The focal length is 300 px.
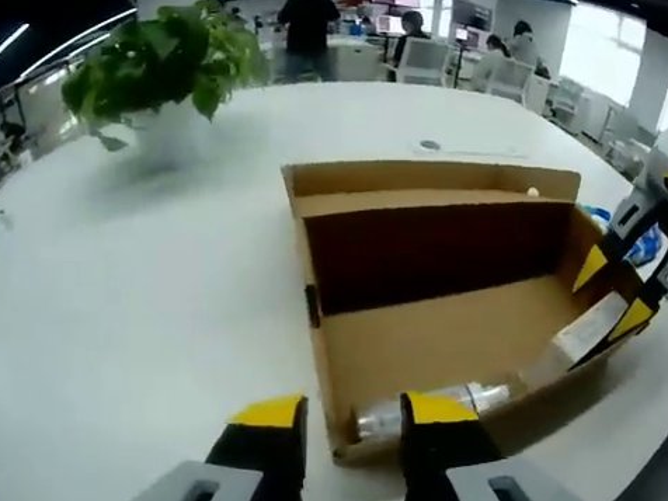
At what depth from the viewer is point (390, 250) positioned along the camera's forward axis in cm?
23.8

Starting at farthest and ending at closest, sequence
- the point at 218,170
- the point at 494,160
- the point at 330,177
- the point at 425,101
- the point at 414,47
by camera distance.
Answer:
the point at 414,47
the point at 425,101
the point at 494,160
the point at 218,170
the point at 330,177

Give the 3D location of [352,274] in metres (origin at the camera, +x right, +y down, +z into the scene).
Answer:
(0.016, 0.020, 0.245)

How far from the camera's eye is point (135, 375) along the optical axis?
0.202m

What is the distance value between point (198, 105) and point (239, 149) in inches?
6.34

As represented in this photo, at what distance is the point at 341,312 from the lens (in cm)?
25.2

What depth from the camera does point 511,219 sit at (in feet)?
0.788

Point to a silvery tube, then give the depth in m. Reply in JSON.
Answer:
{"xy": [382, 421], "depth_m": 0.158}

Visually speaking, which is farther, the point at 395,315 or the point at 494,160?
the point at 494,160

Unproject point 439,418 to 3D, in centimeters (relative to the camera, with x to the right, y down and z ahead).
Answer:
(3.5, 5.6, 8.3)

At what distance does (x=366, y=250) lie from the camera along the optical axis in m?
0.234

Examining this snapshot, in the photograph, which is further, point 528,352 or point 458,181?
point 458,181

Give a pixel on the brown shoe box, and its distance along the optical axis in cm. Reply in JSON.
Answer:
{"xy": [456, 337], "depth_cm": 23.0}

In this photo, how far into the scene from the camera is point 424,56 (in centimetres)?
209.8

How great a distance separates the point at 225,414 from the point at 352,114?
64.3cm

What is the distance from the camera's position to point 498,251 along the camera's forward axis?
260 mm

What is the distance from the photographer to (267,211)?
36.3 cm

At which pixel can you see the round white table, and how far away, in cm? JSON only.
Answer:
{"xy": [105, 295], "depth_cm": 26.4}

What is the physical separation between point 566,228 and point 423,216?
18.7cm

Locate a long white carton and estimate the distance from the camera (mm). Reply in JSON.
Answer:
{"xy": [590, 330], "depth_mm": 157}

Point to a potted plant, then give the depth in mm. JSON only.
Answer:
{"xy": [162, 56], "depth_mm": 272}

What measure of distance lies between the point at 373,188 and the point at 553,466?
0.357m
